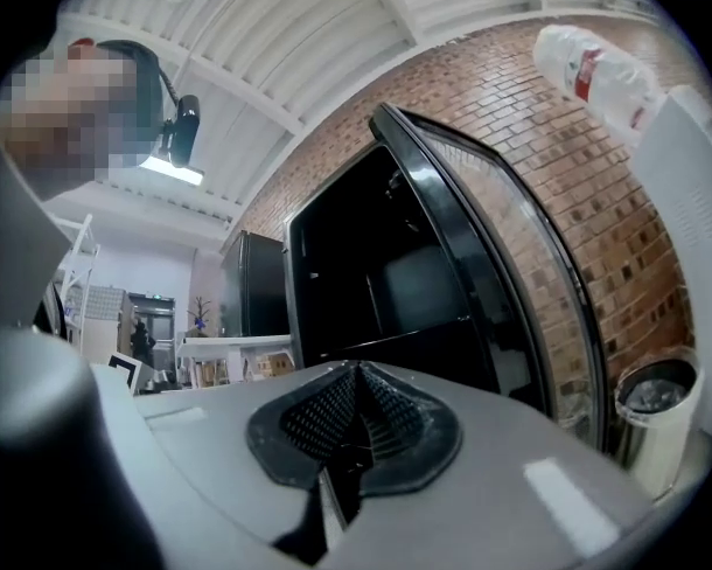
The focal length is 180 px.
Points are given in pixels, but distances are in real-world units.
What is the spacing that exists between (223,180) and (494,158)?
2837 millimetres

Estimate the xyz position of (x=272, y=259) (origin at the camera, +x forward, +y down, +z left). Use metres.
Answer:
(0.764, -0.113, 0.384)

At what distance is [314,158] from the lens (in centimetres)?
114.1

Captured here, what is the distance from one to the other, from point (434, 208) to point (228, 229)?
315.6cm

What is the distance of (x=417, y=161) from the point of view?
7.26 inches

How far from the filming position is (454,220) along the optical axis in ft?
0.505

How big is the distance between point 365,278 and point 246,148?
2263 millimetres

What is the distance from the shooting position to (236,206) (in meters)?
2.302

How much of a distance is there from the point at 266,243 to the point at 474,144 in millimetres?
853

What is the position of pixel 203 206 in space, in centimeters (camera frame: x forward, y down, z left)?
(205.6, -117.1, 232.9)

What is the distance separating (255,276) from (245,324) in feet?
0.648

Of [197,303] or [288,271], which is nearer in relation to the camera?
[288,271]

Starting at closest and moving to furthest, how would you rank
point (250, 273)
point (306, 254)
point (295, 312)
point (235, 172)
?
point (295, 312) < point (306, 254) < point (250, 273) < point (235, 172)

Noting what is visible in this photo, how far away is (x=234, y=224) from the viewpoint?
7.187ft

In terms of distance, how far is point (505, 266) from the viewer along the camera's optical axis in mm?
119

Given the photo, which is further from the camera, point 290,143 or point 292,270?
point 290,143

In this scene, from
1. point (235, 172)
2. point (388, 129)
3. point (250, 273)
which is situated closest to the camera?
point (388, 129)

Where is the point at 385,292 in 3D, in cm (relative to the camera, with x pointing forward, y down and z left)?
(59.5, 2.6, -10.1)

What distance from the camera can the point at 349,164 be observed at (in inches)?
13.15

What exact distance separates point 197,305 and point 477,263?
11.360 ft

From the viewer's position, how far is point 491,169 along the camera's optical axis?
13.14 inches

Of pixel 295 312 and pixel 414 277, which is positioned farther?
pixel 414 277

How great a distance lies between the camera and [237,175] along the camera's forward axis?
184.8 centimetres
